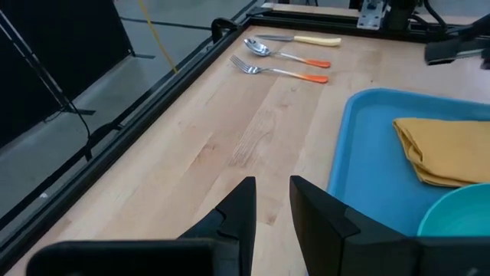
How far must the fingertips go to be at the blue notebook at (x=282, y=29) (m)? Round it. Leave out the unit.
Can't see any blue notebook

